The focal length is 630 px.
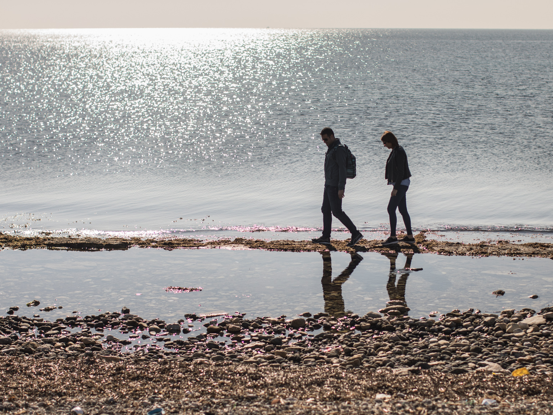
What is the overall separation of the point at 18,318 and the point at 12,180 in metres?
16.8

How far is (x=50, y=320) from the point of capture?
893 centimetres

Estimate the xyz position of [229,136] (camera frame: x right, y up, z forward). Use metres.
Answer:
(-2.50, 3.85, 34.38)

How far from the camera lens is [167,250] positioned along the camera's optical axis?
13.5 m

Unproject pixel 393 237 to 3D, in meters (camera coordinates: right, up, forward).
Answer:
(2.44, -0.63, 13.00)

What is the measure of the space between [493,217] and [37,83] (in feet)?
201

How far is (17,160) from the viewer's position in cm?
2833

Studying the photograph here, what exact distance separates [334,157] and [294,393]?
705 centimetres

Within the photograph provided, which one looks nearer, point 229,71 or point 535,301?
point 535,301

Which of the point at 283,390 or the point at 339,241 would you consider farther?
the point at 339,241

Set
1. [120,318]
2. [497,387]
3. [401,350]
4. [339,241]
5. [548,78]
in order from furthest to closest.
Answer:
[548,78], [339,241], [120,318], [401,350], [497,387]

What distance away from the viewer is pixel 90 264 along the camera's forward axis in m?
12.2

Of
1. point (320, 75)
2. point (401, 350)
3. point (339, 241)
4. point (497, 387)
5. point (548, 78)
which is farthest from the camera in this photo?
point (320, 75)

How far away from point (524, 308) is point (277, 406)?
4.72 metres

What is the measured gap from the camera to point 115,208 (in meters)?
19.2

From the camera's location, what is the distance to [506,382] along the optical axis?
620 centimetres

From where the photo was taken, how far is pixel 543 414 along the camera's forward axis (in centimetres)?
527

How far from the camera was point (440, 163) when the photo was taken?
83.5 ft

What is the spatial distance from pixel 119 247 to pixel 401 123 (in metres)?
25.4

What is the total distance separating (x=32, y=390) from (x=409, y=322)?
455 cm

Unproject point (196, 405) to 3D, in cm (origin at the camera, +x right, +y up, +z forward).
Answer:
(-71, -178, 573)

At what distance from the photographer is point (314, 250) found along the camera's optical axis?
13.0 meters

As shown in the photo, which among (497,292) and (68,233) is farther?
(68,233)
